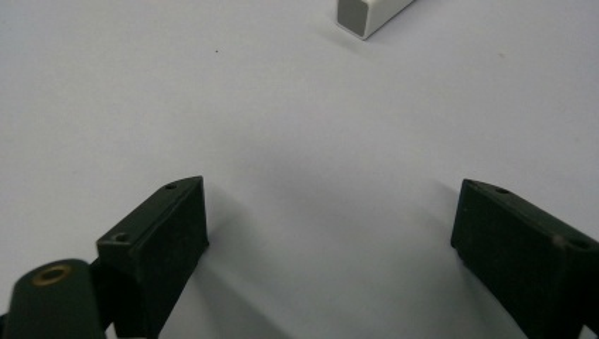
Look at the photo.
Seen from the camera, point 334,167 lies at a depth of 4.5 in.
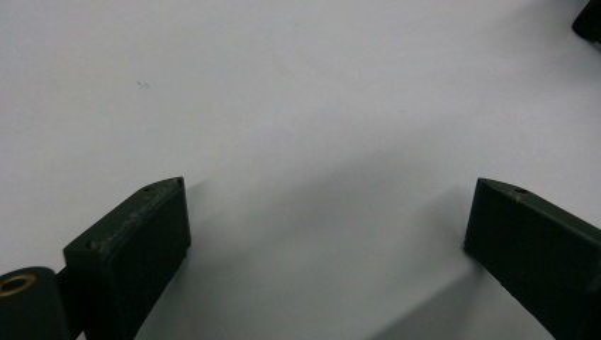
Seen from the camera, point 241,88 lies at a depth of 5.3 in.
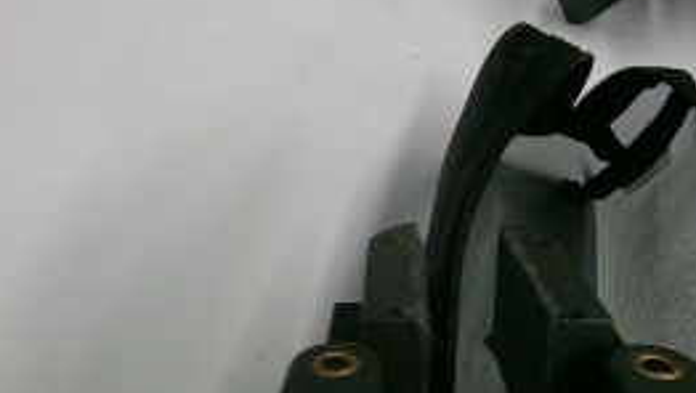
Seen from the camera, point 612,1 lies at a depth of 10.7 in.
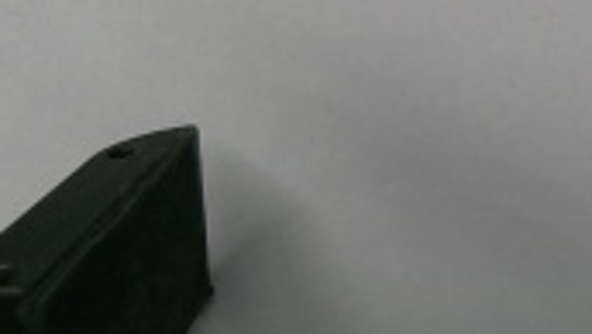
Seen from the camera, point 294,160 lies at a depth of 4.4 in.
